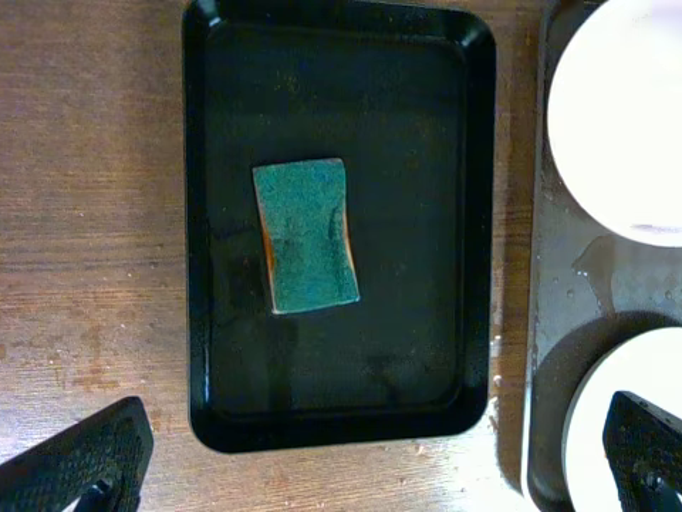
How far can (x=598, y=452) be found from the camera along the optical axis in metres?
0.341

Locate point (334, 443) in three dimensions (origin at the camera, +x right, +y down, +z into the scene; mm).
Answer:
(-4, 125, 308)

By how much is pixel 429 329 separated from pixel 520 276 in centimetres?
7.9

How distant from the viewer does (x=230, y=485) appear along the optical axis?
0.321 metres

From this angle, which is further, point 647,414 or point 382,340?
point 382,340

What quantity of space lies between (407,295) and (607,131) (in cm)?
19.7

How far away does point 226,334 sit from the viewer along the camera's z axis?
313mm

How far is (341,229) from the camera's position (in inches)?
11.55

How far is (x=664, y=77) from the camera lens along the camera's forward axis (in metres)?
0.334

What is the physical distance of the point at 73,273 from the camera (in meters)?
0.302

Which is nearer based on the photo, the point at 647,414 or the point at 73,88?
the point at 647,414

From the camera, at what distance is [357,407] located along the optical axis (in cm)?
32.6

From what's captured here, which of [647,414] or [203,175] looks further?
[203,175]

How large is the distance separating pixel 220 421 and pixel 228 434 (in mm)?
11

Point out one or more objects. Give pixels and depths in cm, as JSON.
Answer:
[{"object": "sponge", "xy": [306, 235], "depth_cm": 29.0}, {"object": "tray", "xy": [198, 214], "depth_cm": 30.3}]

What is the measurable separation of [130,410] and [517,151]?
31.0 cm

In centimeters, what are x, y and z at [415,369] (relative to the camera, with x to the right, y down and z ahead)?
(5.4, 8.1, 32.9)

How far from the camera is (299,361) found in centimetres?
32.0
